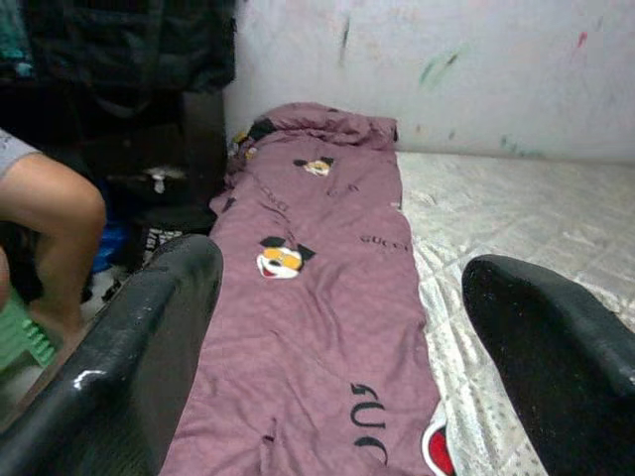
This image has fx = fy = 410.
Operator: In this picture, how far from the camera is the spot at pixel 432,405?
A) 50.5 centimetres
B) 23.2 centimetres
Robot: A)
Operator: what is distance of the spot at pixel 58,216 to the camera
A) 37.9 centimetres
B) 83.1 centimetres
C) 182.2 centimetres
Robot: B)
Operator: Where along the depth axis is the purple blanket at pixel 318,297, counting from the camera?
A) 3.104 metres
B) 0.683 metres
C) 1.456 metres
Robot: B)
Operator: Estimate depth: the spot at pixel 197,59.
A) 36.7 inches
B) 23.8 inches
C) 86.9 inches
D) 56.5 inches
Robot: A)
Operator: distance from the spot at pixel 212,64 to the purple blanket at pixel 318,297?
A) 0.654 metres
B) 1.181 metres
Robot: A)
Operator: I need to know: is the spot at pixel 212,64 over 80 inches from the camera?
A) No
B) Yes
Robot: A)
